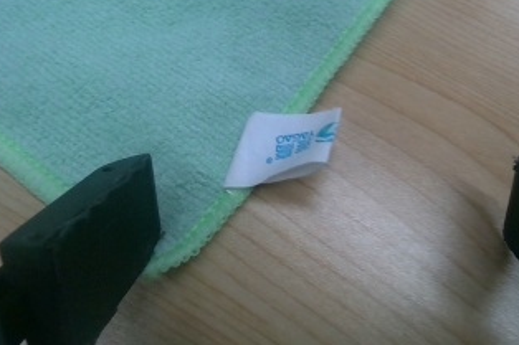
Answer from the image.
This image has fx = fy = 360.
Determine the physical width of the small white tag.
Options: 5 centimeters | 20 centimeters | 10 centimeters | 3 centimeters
3 centimeters
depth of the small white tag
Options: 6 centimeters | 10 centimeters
10 centimeters
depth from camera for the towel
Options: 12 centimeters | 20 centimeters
12 centimeters
